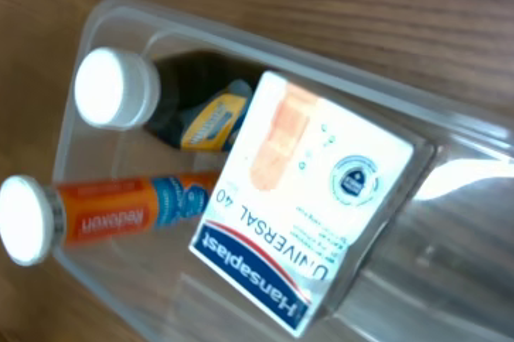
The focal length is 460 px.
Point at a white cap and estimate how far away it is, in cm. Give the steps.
Position in the image: (115, 86)
Edges: (74, 83), (158, 95)
Apparent size = sqrt((158 - 74)^2 + (95 - 83)^2) = 85 px
Physical size: about 3.4 cm
Depth = focal length * physical size / apparent size = 460 * 3.4 / 85 = 18.4 cm
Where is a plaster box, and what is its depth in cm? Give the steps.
Position in the image: (305, 197)
Edges: (242, 294), (344, 107)
Apparent size = sqrt((344 - 242)^2 + (294 - 107)^2) = 213 px
Physical size: about 10.4 cm
Depth = focal length * physical size / apparent size = 460 * 10.4 / 213 = 22.5 cm
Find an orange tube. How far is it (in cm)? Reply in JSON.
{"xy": [121, 209], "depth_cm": 20.7}
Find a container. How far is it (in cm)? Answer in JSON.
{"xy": [459, 147], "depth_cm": 20.9}
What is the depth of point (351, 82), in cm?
23.4
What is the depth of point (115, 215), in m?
0.204
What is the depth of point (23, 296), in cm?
44.2
